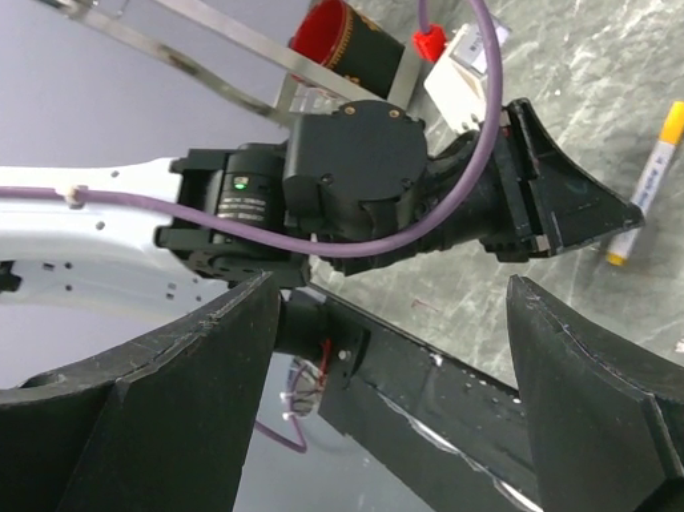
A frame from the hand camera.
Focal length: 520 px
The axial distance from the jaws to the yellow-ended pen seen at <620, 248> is 14.5 cm.
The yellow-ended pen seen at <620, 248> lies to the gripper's right.
